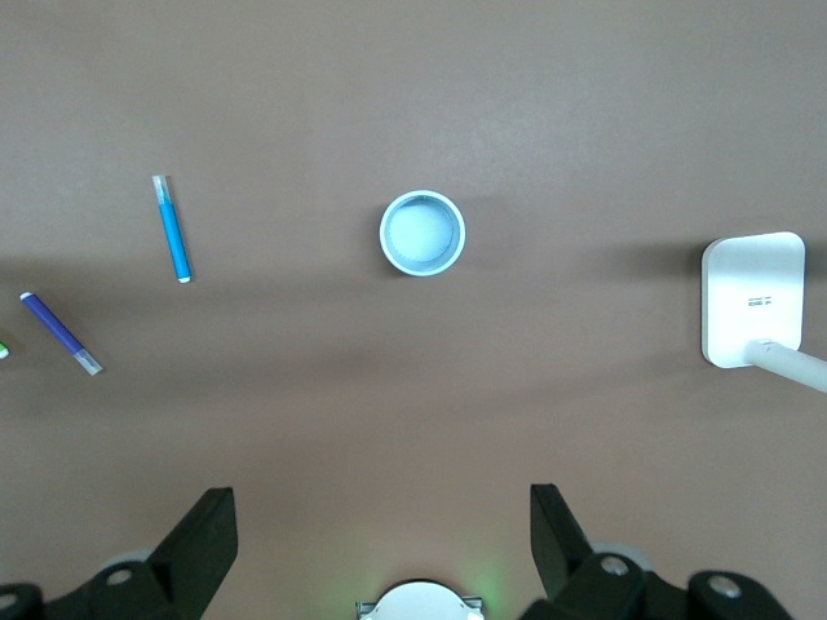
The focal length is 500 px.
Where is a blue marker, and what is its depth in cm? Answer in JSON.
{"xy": [164, 200], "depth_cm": 60.6}
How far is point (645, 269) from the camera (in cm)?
63.1
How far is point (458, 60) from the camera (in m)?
0.577
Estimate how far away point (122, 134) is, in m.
0.597
